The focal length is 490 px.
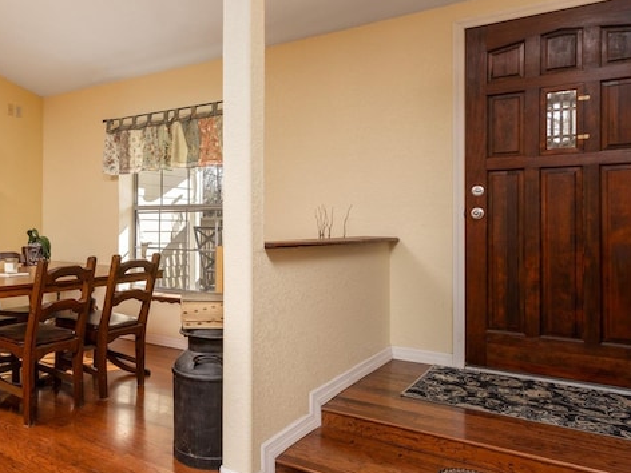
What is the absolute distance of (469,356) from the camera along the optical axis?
10.5 ft

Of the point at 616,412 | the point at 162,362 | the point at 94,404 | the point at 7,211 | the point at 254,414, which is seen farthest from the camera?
the point at 7,211

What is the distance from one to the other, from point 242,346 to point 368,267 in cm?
130

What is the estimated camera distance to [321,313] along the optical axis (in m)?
2.51

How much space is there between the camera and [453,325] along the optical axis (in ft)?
10.6

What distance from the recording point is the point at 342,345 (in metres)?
2.76

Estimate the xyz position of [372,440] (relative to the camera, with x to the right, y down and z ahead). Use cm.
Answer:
(26, 95, 231)

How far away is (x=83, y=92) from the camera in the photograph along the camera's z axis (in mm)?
4919

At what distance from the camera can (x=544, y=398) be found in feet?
8.69

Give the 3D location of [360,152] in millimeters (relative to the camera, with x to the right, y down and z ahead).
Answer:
(313, -593, 3538)

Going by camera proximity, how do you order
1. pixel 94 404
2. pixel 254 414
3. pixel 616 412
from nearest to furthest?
pixel 254 414, pixel 616 412, pixel 94 404

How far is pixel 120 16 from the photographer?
11.8 feet

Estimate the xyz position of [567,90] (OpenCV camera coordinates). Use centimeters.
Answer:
(145, -85, 296)

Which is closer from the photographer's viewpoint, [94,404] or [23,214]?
[94,404]

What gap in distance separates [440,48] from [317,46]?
0.92 metres

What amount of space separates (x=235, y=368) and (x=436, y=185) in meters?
1.92

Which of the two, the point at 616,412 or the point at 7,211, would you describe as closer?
the point at 616,412

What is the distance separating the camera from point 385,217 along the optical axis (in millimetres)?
3463

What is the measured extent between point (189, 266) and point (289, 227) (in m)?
1.17

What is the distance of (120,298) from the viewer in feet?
10.5

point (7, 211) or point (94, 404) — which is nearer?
point (94, 404)

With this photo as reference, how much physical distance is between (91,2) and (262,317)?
9.21 ft

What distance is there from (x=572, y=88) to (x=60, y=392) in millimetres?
3674
